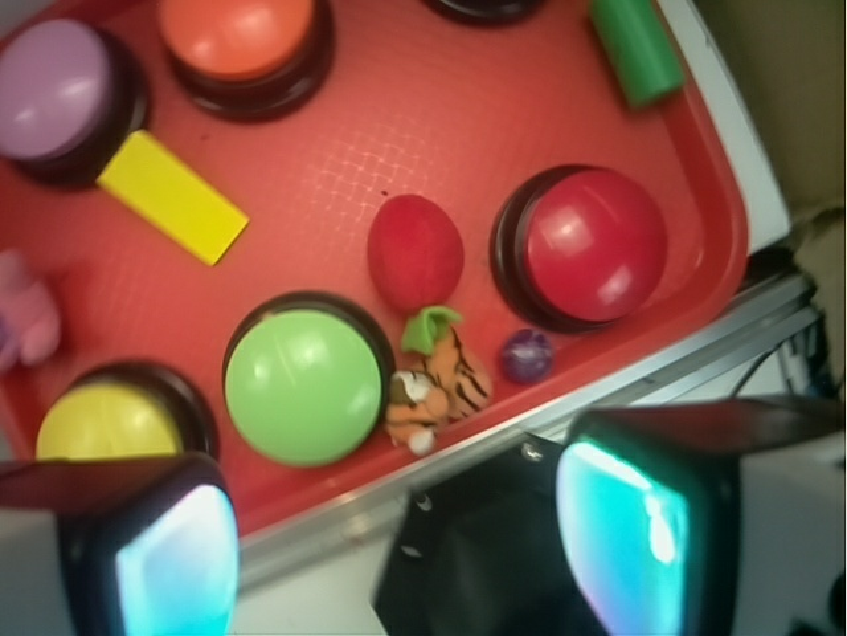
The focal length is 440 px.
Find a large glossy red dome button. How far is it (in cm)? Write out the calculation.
Location: (596, 251)
Opposite edges: (538, 292), (652, 200)
Size in the image = sqrt((652 - 538)^2 + (292 - 200)^2) = 146 px
Actual size ≈ 7.2 cm
Depth = focal length * actual size / size in the image = 440 * 7.2 / 146 = 21.7 cm
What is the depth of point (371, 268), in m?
0.21
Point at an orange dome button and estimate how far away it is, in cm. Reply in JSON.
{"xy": [233, 40], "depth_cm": 19.4}
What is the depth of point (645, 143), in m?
0.24
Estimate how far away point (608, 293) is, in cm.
20.5
